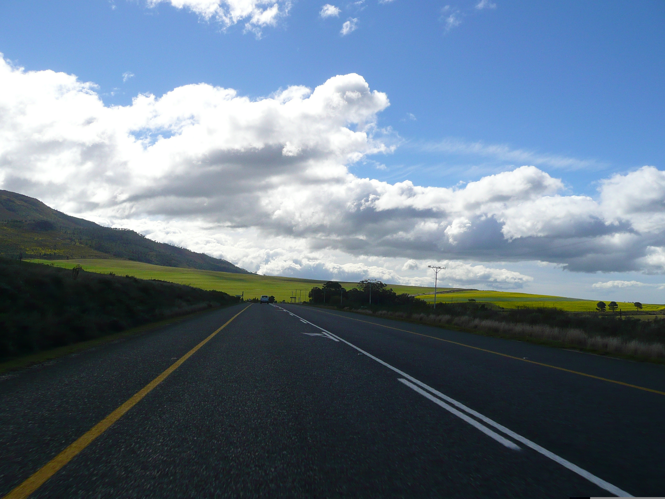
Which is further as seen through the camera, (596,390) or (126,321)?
(126,321)

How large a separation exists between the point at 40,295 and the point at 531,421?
50.1ft

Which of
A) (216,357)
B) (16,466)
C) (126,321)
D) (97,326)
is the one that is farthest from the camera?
(126,321)

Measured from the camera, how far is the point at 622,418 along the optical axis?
209 inches

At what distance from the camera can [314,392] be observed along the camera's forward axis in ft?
20.7

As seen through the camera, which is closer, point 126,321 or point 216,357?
point 216,357

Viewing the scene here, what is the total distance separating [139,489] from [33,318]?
10460 millimetres

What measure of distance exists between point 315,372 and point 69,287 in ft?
43.5

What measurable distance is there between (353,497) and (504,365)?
7.89 m

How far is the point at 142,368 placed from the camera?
799cm

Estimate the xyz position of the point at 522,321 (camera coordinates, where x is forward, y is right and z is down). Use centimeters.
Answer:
(2752, 1302, 499)

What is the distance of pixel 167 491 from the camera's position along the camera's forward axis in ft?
10.1

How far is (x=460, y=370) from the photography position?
877 centimetres

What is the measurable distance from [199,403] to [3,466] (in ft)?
7.78

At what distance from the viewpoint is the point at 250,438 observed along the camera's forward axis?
4262 millimetres

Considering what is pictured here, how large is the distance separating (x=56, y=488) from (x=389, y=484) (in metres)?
2.57

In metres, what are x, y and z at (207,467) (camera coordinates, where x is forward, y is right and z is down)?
(3.50, -1.08, 1.90)

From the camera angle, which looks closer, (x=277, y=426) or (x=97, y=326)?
(x=277, y=426)

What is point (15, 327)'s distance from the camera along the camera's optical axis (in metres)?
9.94

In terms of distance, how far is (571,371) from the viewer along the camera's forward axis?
9.10 m

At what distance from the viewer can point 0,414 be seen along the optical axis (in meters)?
4.92

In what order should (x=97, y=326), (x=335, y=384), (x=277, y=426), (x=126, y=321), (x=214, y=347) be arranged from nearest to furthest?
(x=277, y=426) → (x=335, y=384) → (x=214, y=347) → (x=97, y=326) → (x=126, y=321)

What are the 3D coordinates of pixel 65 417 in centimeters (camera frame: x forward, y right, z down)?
(483, -319, 201)
